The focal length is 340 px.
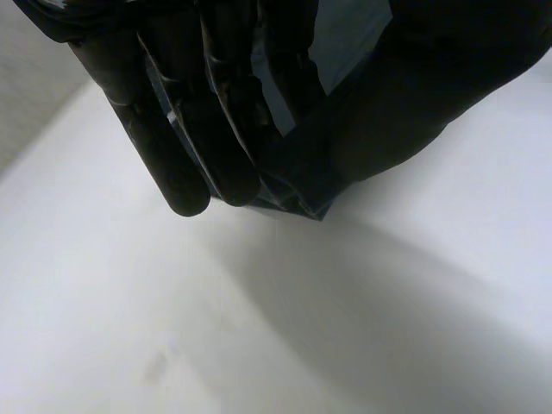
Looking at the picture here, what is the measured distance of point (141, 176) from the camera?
0.33 meters

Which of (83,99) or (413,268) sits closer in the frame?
(413,268)

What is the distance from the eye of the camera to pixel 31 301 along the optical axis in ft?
1.03

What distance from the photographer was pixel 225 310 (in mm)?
206

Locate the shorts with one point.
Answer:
(302, 185)

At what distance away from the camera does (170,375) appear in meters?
0.20

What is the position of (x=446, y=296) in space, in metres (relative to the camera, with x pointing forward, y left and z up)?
(0.156, -0.079, -0.040)

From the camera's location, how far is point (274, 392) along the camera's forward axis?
0.17 m

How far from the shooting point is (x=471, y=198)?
0.565 feet

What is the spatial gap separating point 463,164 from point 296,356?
0.14 metres

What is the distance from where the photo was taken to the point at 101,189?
0.36m

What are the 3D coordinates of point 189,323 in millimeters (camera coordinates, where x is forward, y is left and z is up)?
(214, 55, -72)

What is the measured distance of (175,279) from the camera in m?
0.24

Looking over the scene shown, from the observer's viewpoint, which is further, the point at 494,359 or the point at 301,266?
the point at 301,266

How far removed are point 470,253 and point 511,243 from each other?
0.02m

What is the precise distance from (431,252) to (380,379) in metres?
0.07

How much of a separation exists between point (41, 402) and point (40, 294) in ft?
0.35

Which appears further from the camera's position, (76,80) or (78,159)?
(76,80)
